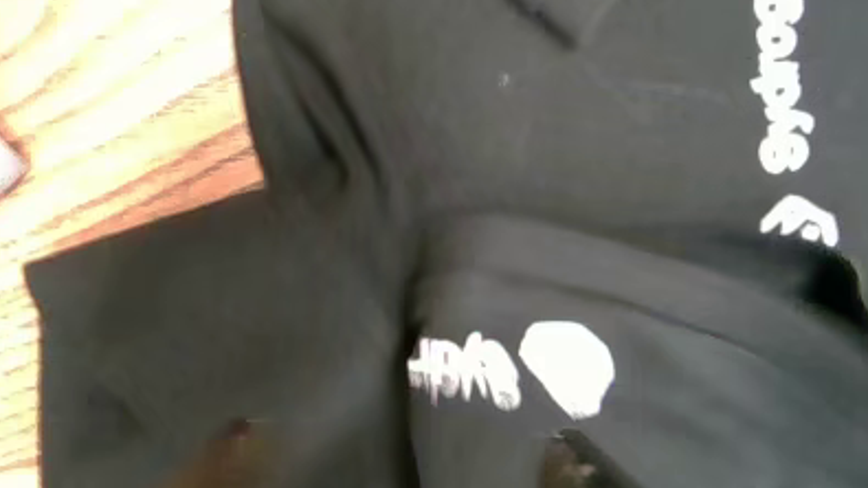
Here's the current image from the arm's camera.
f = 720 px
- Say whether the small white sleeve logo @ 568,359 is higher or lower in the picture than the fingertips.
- Higher.
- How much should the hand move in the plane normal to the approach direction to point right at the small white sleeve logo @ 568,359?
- Right 41 mm, then down 42 mm.
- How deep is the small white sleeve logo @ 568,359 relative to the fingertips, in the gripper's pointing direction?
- 74 mm.
